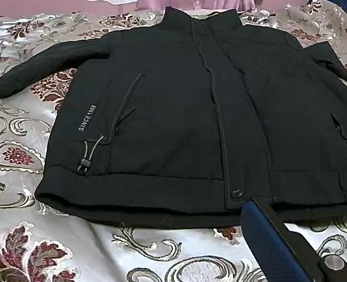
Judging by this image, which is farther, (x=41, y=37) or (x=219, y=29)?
(x=41, y=37)

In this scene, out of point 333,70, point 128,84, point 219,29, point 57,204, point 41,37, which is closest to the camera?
point 57,204

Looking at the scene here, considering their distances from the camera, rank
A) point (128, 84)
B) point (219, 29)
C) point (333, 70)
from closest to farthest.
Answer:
point (128, 84)
point (333, 70)
point (219, 29)

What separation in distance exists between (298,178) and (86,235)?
24.2 cm

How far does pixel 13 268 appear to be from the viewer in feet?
0.780

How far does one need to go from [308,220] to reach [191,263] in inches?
6.08

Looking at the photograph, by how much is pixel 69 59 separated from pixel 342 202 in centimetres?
51.3

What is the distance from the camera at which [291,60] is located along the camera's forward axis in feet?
1.922

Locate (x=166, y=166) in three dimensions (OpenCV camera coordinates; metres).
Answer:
(-0.007, 0.028, 0.327)

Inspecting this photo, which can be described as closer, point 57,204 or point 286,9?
point 57,204

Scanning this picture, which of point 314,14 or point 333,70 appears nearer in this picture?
point 333,70

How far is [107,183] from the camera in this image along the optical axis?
0.309m

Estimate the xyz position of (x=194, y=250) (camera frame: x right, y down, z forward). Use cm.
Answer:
(2.5, 11.4, 29.6)

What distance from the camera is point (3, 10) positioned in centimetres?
133.7

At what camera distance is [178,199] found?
310 millimetres

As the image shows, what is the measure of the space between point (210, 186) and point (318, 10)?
56.39 inches

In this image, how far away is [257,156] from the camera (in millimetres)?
332

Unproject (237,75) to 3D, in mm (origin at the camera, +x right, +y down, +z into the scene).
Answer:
(108, -104, 476)

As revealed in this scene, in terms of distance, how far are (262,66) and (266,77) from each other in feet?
0.208

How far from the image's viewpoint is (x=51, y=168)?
1.012 feet

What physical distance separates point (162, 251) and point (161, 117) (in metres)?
0.163

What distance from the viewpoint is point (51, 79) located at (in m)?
0.502

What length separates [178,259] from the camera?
0.946 feet
